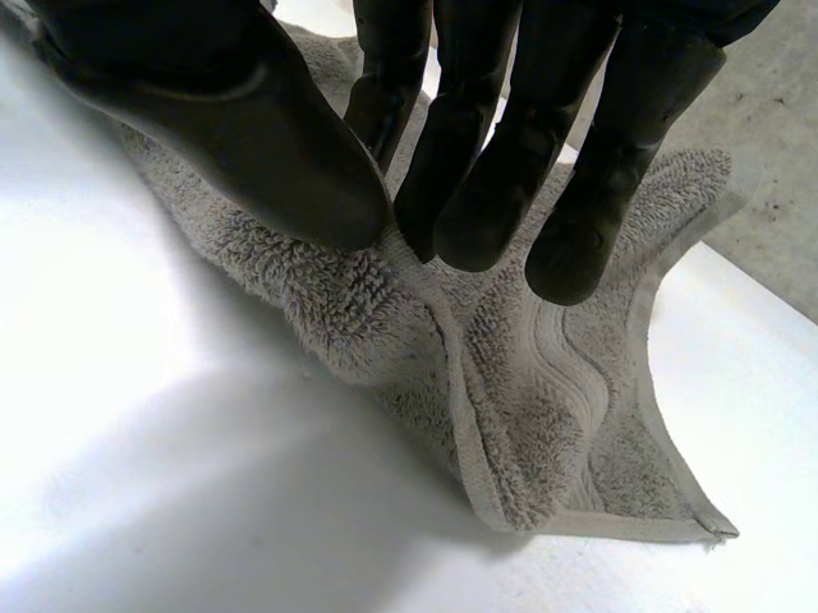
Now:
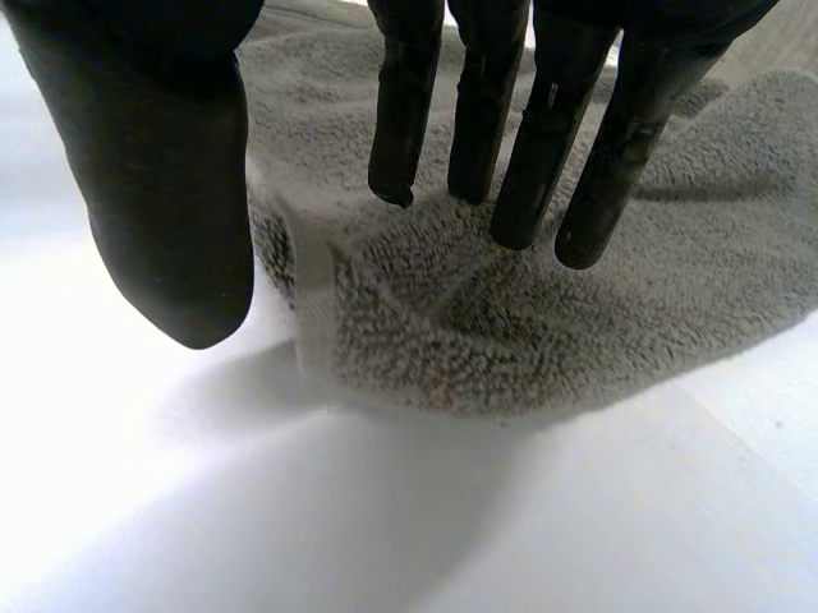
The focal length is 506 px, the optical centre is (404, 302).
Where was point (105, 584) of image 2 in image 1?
out of view
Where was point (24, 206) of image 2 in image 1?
out of view
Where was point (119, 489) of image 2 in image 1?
out of view
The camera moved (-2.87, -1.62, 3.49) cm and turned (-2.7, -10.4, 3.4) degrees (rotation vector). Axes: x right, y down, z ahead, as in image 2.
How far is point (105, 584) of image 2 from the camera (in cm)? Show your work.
Same point in image 1: out of view, so can't triangulate
Estimated depth ≈ 11.8 cm
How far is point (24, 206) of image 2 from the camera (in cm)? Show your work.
Same point in image 1: out of view, so can't triangulate
Estimated depth ≈ 18.0 cm
